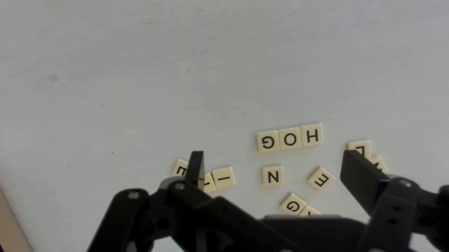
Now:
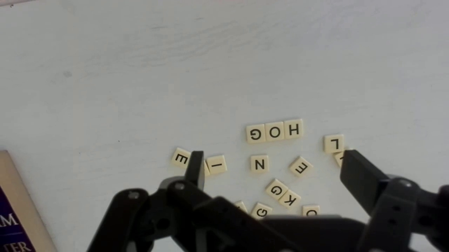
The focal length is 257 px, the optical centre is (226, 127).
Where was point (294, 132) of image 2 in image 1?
[312, 139]
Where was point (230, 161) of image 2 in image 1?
[239, 174]
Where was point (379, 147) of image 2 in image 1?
[412, 154]
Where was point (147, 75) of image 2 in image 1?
[143, 77]
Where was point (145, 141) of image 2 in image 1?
[142, 153]
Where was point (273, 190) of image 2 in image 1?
[289, 206]
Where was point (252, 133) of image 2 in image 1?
[263, 141]
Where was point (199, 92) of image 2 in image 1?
[202, 96]
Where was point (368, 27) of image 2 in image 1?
[397, 14]
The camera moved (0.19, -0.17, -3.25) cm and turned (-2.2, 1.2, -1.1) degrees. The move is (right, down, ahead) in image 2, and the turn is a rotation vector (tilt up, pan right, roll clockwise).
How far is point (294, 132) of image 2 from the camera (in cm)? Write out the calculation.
Same point in image 1: (312, 139)
Lens distortion: small
Without the rotation = (312, 139) rotated by (2.2, -1.2, 1.1) degrees = (306, 131)
Disparity in x = 306 - 294 = 12 px
Pixels from centre = 306 - 226 = 80 px
Depth = (focal length × move right - pixels from centre × move ahead) / disparity = (257 × 0.19 - 80 × (-3.25)) / 12 = (48.83 - (-260)) / 12 = 308.83 / 12 = 25.7 cm
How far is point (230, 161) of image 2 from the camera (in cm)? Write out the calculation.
Same point in image 1: (239, 174)
Lens distortion: small
Without the rotation = (239, 174) rotated by (2.2, -1.2, 1.1) degrees = (233, 164)
Disparity in x = 233 - 230 = 3 px, too small to triangulate
Estimated depth ≈ 27.3 cm
